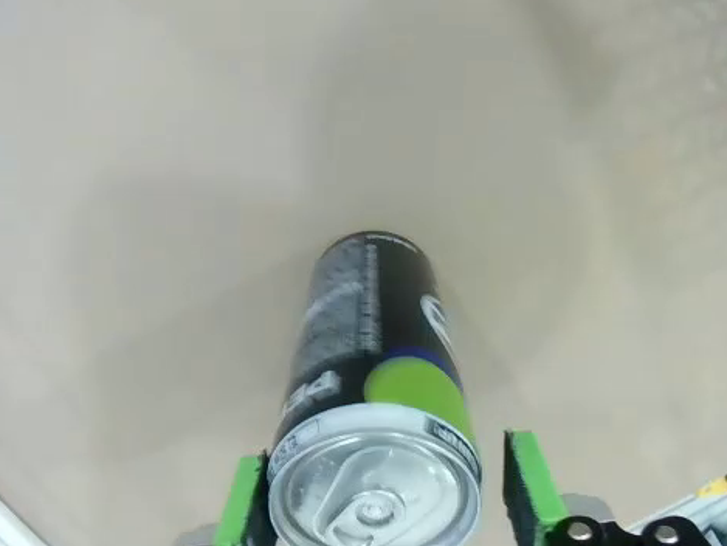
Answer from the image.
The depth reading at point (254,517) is eleven centimetres.
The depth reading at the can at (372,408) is twelve centimetres.
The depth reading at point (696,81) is twenty-one centimetres.
